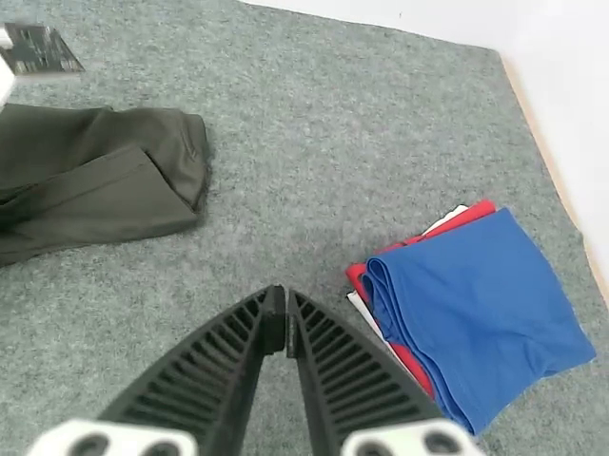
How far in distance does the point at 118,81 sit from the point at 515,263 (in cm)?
39.8

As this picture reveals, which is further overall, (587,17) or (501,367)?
(587,17)

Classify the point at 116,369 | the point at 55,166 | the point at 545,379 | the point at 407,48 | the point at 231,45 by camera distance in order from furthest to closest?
1. the point at 407,48
2. the point at 231,45
3. the point at 545,379
4. the point at 55,166
5. the point at 116,369

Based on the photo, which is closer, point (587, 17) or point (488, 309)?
point (488, 309)

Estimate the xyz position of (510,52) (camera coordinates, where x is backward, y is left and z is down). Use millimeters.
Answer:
(-613, -280, -251)

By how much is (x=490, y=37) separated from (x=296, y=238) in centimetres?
43.8

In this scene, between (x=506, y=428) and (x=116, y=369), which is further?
(x=506, y=428)

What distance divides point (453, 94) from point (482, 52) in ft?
0.387

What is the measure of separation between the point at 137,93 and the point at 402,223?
0.925 ft

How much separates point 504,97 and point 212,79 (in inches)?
15.05

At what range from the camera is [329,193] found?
41.7 cm

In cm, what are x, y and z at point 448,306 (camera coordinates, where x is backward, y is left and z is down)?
(-34.7, -10.9, 6.3)

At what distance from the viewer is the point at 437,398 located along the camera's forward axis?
306mm

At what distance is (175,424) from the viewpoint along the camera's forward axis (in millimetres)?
80

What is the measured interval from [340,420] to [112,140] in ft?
1.167

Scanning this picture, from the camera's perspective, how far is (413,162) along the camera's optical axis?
469 millimetres

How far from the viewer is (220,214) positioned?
37.2cm

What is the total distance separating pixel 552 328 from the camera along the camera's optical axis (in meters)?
0.358

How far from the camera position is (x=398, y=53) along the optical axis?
0.546 metres

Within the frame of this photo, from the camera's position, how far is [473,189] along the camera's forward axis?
479 millimetres

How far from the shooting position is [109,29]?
0.423 m

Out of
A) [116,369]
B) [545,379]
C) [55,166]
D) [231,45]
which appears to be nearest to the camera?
[116,369]

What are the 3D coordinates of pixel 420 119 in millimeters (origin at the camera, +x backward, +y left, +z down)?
(-503, -125, -129)
